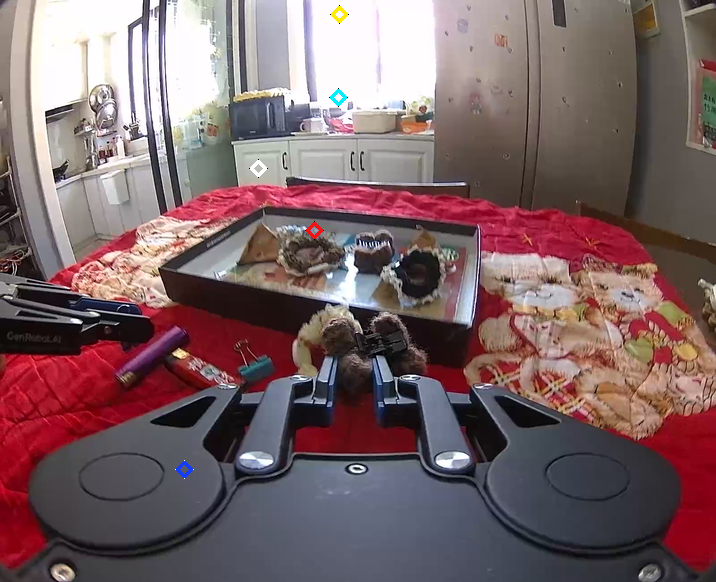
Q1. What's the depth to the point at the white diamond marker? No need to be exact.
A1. 2050 mm

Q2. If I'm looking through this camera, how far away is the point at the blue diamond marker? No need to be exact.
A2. 49 mm

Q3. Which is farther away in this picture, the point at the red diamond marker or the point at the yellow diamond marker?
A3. The point at the yellow diamond marker

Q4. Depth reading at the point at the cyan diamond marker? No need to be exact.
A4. 2091 mm

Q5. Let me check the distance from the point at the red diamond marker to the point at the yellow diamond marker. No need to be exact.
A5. 2295 mm

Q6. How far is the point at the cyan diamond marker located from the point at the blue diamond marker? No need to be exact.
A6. 2480 mm

